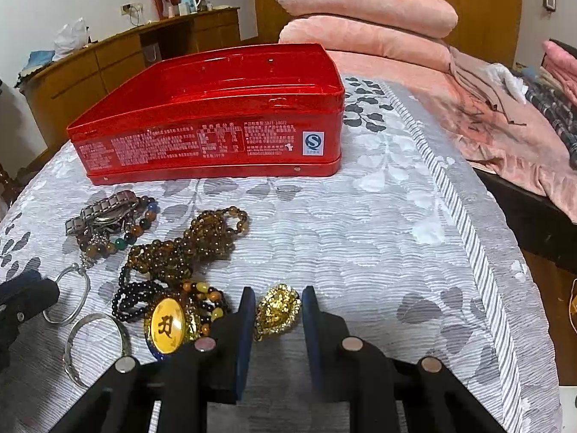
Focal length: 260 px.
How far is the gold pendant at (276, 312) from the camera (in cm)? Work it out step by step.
True size ≈ 2.5 cm
Edges: (269, 335), (286, 285)
Apparent size = √((286 - 269)² + (335 - 285)²) = 53 px
Depth = focal length × true size / apparent size = 260 × 2.5 / 53 = 12.3 cm
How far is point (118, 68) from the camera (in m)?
1.219
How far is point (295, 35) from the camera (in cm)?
74.6
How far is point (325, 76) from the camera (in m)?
0.294
